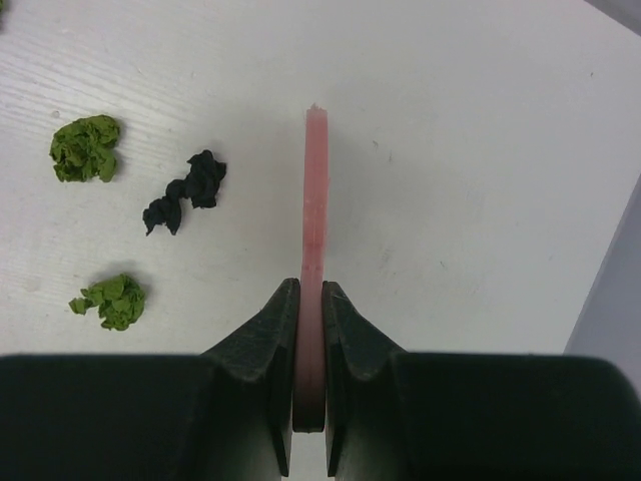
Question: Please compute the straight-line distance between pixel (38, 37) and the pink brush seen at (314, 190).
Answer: Around 20.2 cm

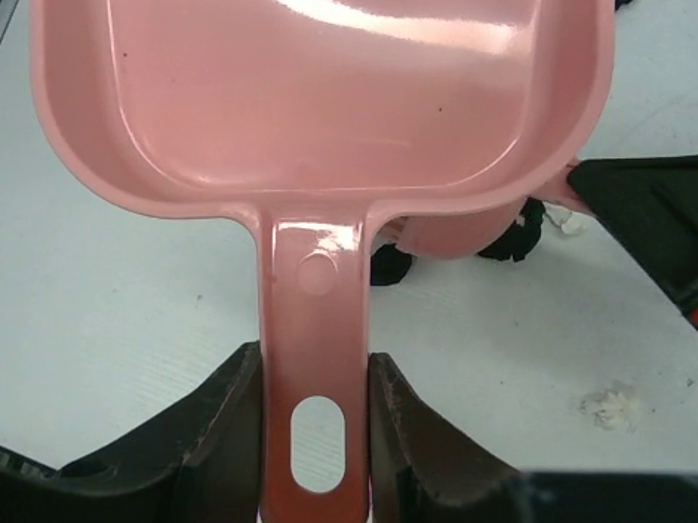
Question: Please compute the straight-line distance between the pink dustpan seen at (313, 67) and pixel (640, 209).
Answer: Around 15.3 cm

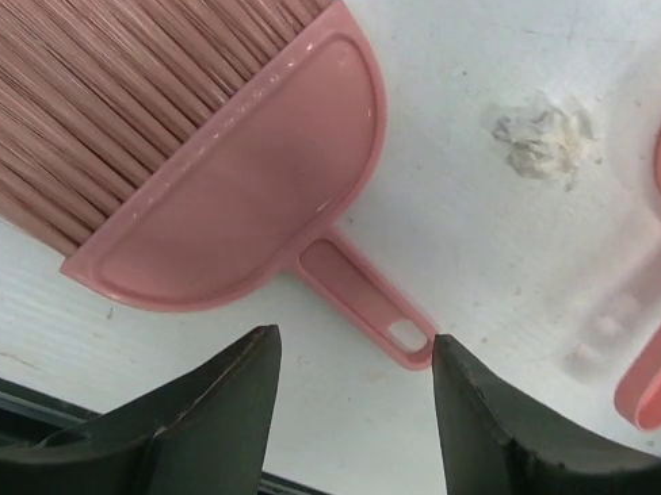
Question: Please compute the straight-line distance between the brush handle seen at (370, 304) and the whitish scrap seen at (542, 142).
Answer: Around 8.9 cm

